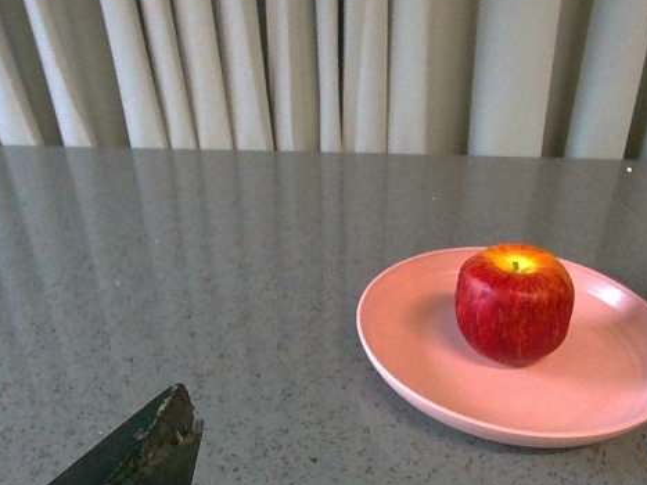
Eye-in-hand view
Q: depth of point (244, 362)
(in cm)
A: 35.1
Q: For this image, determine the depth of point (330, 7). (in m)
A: 0.649
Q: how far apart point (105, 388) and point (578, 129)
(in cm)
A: 64.6
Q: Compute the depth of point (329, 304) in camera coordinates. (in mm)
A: 411
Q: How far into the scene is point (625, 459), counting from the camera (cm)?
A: 26.9
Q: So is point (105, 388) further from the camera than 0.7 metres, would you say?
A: No.
